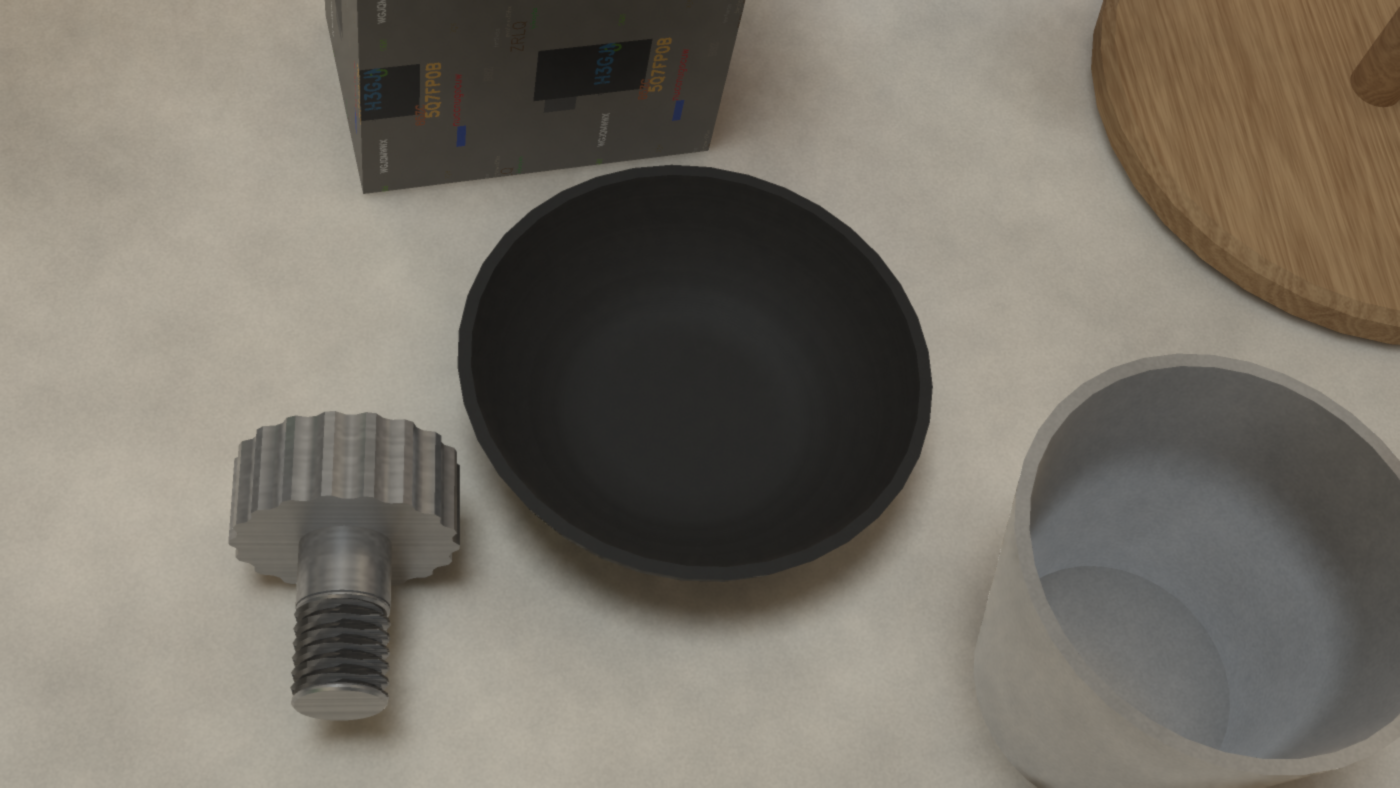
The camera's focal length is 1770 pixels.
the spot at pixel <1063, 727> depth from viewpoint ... 353 mm
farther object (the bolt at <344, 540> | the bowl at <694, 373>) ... The bowl
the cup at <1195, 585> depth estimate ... 414 mm
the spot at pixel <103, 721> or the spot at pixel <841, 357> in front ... The spot at pixel <103, 721>
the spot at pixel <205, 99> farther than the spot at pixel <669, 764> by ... 69 mm
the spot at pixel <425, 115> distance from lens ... 425 mm
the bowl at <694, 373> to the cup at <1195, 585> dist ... 129 mm
